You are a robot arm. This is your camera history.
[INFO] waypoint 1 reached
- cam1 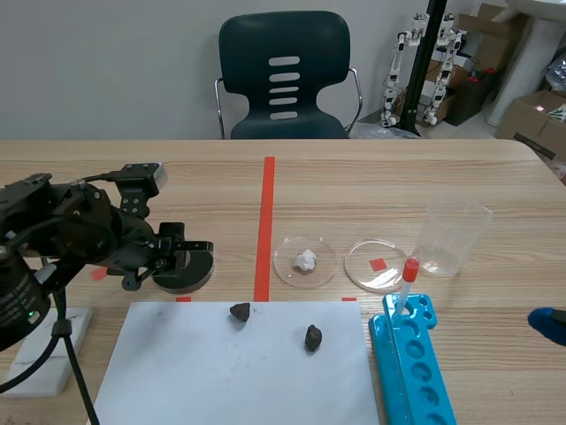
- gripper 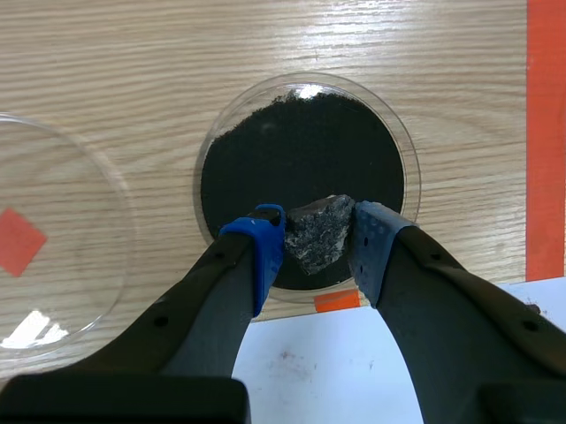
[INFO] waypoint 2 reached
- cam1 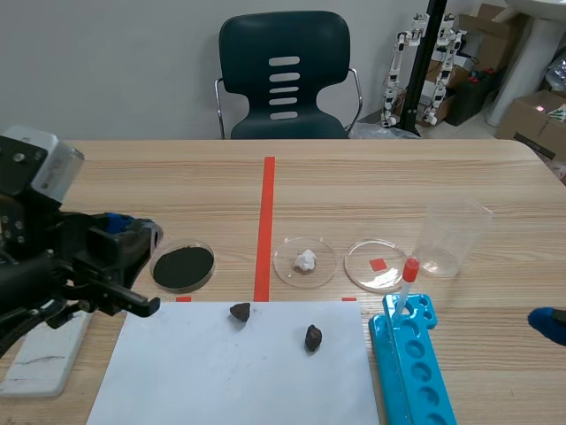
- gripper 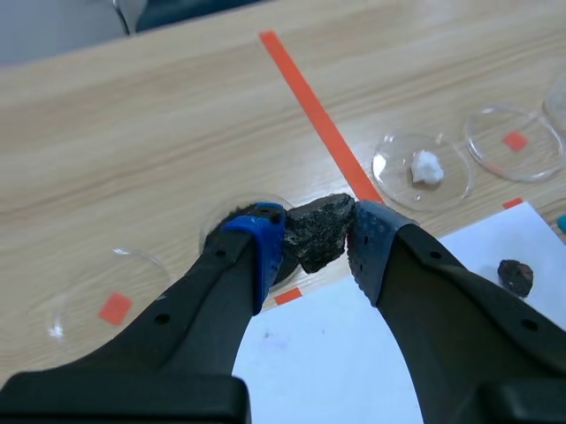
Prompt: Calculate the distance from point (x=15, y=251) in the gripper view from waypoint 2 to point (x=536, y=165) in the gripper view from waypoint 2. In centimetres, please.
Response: 47.5

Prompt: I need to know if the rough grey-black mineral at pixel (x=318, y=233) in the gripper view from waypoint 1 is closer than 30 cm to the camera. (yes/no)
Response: Yes

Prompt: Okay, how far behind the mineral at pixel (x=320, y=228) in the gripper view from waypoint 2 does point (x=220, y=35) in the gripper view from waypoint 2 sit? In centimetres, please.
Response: 30.1

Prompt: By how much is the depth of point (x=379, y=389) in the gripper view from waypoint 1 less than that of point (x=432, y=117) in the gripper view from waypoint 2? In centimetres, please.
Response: 19.8

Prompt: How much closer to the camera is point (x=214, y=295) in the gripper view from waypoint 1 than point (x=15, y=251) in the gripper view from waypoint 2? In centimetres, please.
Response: 20.5

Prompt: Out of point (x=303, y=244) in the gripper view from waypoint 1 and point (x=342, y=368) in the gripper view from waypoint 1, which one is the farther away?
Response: point (x=342, y=368) in the gripper view from waypoint 1

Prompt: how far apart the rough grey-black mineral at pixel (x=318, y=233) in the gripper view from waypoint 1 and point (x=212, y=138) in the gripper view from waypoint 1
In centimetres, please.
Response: 5.7

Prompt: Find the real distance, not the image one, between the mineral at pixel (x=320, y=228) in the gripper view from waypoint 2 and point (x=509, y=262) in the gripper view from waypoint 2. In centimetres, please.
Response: 20.7

